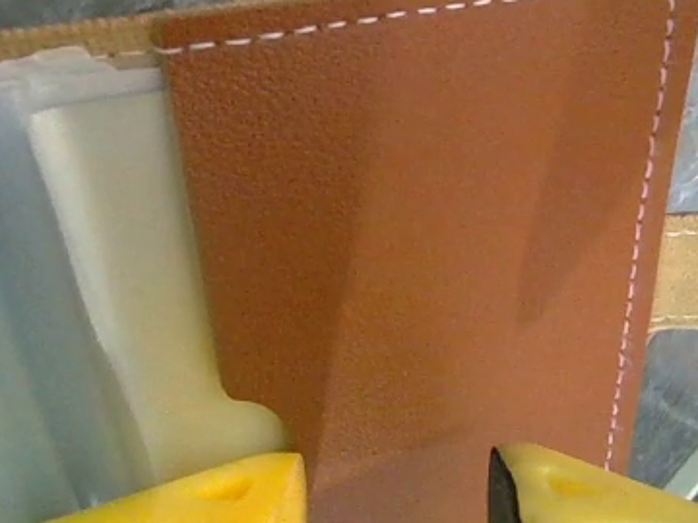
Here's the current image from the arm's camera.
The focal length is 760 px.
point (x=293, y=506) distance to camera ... 9.0 cm
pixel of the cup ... no cup in view
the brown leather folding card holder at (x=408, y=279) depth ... 8.7 cm
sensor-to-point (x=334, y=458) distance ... 9.7 cm
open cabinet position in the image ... not in frame
